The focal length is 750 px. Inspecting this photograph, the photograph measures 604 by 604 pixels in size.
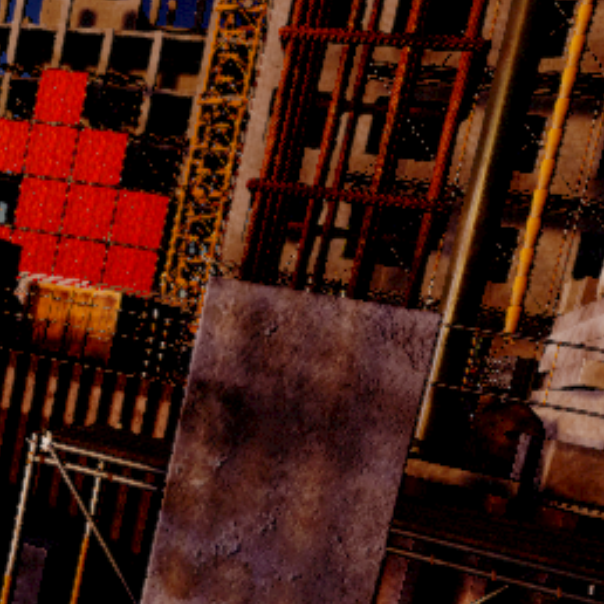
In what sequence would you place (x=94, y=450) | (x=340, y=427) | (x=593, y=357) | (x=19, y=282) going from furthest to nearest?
1. (x=19, y=282)
2. (x=593, y=357)
3. (x=94, y=450)
4. (x=340, y=427)

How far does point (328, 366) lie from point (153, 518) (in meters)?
13.5

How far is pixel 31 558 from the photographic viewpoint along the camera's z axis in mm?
12036

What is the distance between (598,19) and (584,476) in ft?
88.4

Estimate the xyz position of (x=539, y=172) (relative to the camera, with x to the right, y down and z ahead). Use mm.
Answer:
(8108, -4353, 30444)

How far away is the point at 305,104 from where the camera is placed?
8.12ft

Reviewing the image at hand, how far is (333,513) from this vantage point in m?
1.95

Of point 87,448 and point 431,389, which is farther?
point 431,389

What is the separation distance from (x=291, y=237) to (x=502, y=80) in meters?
32.0

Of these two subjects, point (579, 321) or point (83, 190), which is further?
point (83, 190)

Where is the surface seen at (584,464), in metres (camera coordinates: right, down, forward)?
(2.54, 1.55, 7.49)

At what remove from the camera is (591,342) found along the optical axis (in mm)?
10463

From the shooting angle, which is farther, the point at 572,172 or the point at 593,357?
the point at 572,172

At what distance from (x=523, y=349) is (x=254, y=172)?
12.3m

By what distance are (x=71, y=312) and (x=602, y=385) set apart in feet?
37.3

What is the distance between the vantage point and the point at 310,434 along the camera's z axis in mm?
1982

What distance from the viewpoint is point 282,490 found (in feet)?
6.46

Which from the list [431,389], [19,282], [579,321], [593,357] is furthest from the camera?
[19,282]

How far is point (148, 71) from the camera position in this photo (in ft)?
191

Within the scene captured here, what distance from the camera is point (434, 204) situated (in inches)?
81.2

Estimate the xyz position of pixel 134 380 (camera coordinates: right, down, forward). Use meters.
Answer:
(-3.39, 1.57, 14.87)

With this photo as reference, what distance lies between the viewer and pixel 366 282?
2529mm

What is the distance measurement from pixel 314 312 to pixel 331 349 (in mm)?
107
